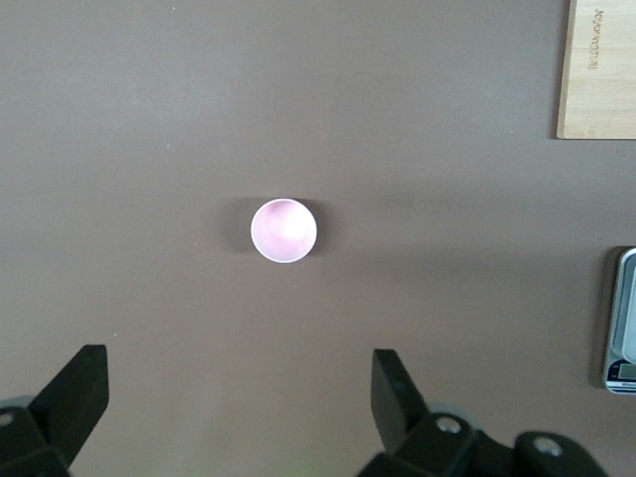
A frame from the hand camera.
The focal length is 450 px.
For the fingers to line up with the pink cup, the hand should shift 3 cm right.
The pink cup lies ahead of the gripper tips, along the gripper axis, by 42 cm.
